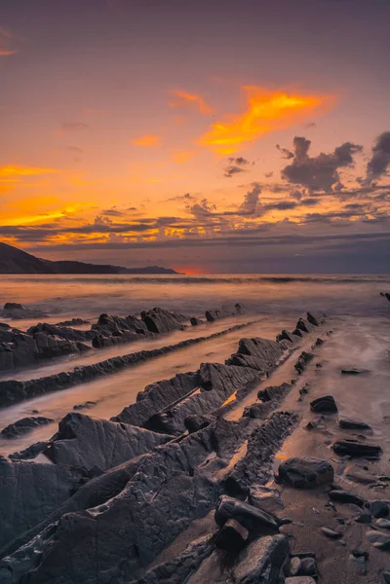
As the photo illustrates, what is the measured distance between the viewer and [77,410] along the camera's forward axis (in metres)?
6.39

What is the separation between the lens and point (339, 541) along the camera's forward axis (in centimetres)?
305

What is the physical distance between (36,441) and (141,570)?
2830 mm

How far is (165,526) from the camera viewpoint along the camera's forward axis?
315 centimetres

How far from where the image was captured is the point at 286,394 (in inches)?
281

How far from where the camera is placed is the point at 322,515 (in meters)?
3.40

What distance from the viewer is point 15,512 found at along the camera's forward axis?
3262 mm

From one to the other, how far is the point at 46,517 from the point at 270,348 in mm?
7822

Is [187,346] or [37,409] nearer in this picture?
[37,409]

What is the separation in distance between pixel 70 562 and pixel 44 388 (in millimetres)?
5394

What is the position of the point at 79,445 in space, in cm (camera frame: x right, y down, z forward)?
(-124, 165, 409)

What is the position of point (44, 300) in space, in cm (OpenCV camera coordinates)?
(-1426, 78, 3616)

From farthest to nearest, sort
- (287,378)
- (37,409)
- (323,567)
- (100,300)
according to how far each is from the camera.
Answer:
(100,300) > (287,378) > (37,409) > (323,567)

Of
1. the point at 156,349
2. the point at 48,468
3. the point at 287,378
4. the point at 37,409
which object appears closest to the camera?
the point at 48,468

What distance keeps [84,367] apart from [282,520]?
21.1 ft

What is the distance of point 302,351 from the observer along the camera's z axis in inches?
438

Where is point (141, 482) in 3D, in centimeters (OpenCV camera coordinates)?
(-47, 167, 335)

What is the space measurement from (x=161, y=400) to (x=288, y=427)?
78.7 inches

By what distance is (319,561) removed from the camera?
9.36 feet

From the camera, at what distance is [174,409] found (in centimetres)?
543

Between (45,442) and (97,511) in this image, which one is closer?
(97,511)

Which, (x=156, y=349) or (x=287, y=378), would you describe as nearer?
(x=287, y=378)

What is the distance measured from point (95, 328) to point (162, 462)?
10829 mm
